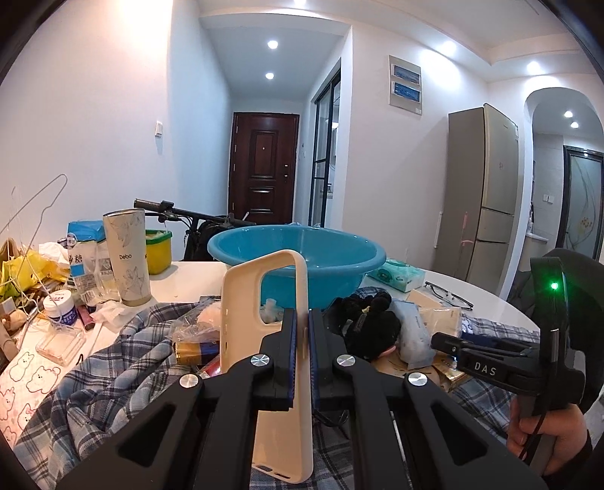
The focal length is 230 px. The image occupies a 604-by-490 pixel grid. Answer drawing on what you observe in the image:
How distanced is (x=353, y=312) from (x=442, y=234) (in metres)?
1.908

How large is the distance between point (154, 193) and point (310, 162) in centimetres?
236.4

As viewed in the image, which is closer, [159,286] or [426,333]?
[426,333]

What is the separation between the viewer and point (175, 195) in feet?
4.894

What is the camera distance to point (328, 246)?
0.574 meters

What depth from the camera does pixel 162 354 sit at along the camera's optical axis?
0.224 metres

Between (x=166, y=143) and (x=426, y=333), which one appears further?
(x=166, y=143)

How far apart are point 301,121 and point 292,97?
48.4 centimetres

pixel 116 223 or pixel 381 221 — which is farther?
pixel 381 221

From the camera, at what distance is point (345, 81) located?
1453mm

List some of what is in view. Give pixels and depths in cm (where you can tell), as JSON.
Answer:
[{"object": "plaid shirt", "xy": [113, 377]}, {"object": "cream phone case", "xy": [242, 302], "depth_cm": 14.9}, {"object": "tumbler", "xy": [127, 256], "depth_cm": 30.4}]

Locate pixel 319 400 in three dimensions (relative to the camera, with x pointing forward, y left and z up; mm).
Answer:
(65, -6, -47)

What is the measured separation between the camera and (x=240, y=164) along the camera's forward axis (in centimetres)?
380.3

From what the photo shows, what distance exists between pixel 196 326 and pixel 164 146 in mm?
1449

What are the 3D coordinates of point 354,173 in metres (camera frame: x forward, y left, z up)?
(1.562, -0.380, 0.581)

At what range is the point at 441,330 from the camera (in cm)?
21.7

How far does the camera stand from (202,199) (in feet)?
7.360

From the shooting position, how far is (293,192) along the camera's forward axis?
4.110 metres
